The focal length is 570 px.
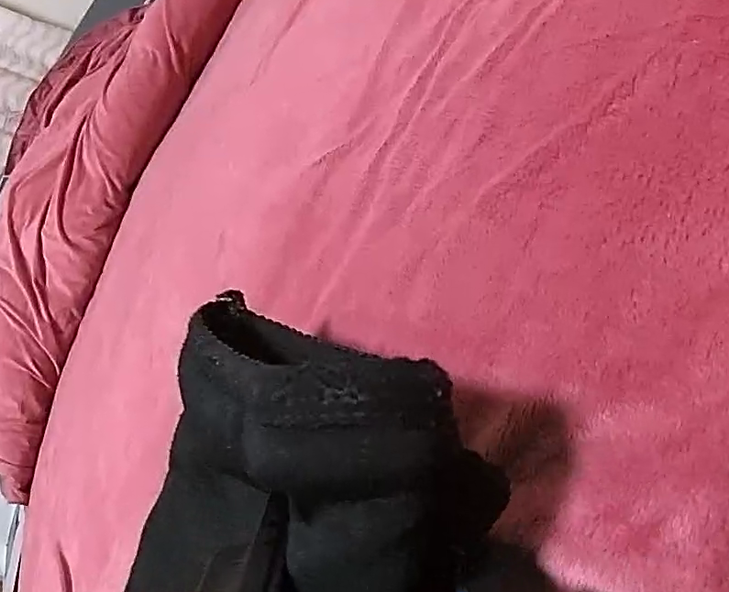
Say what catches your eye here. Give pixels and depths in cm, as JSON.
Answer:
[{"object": "pink bed cover", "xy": [687, 127], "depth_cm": 10.2}, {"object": "bunched black hem", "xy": [312, 393], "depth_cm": 9.5}]

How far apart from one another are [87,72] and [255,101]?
57.37 inches

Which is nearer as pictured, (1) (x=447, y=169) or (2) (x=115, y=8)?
(1) (x=447, y=169)

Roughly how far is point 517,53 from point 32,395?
1.171 metres

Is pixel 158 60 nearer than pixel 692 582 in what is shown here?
No

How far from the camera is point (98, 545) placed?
32.9cm

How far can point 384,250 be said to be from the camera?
7.05 inches

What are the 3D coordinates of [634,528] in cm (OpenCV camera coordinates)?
(4.6, 3.8, 8.2)

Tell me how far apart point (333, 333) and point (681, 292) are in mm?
116

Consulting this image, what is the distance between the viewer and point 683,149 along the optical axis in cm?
10.1

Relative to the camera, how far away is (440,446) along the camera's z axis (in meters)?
0.091

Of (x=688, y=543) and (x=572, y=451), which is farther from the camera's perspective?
(x=572, y=451)

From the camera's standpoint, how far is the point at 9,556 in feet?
5.182

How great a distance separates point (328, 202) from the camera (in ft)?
0.740

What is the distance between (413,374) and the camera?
94mm

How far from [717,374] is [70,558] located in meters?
0.480

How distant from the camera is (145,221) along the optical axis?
0.692 meters

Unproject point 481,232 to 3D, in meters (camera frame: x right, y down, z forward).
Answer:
(0.030, -0.017, 0.144)
